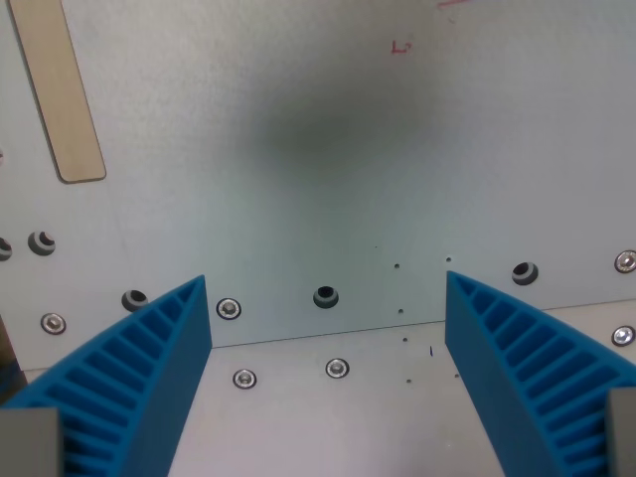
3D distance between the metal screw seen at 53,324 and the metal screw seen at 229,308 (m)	0.13
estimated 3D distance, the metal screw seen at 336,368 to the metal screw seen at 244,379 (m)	0.07
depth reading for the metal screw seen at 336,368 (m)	0.46
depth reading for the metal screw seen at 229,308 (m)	0.44
